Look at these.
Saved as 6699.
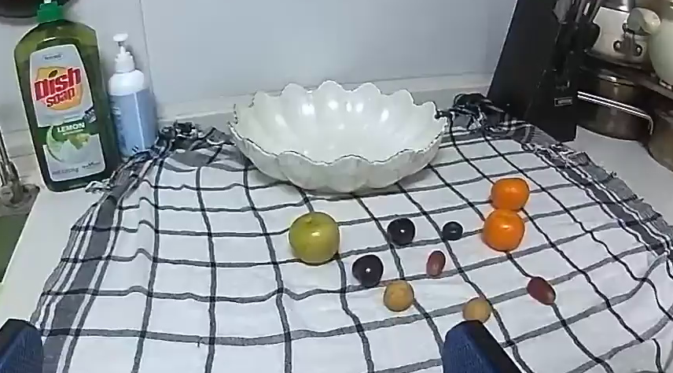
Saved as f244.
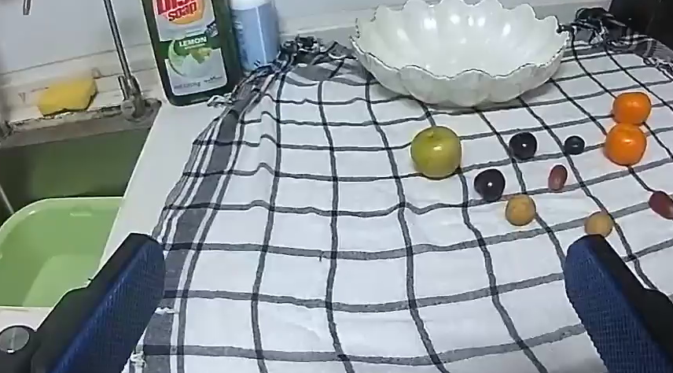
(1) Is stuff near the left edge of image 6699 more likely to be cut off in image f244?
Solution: No.
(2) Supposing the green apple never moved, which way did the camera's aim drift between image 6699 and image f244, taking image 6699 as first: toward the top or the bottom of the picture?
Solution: The bottom.
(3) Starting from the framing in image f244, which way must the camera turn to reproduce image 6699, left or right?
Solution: Right.
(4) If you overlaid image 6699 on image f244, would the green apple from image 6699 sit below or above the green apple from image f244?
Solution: Below.
